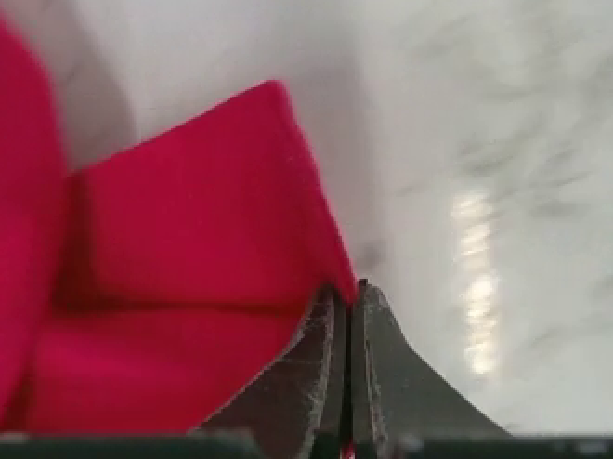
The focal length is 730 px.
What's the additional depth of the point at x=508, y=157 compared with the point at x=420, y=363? About 0.068 metres
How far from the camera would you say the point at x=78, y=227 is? About 0.177 metres
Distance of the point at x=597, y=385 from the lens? About 0.178 metres
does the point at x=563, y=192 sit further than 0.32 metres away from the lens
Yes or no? No
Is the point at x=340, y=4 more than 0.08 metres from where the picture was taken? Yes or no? Yes
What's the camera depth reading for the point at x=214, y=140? About 0.167 metres
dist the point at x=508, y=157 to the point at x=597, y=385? About 0.062 metres
